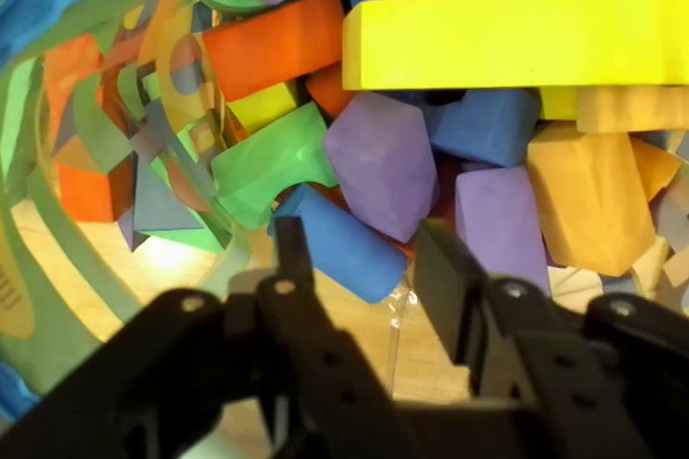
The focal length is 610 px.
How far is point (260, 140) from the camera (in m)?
0.347
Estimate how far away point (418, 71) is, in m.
0.256
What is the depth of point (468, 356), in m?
0.140
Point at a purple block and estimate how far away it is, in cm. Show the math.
Location: (377, 146)
Edges: (340, 184), (430, 147)
Span in pixels = sqrt((430 - 340)^2 + (184 - 147)^2) = 97 px
Actual span ≈ 4.9 cm
Depth = focal length * actual span / span in pixels = 610 * 4.9 / 97 = 30.8 cm
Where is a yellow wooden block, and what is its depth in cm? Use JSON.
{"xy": [510, 41], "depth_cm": 25.0}
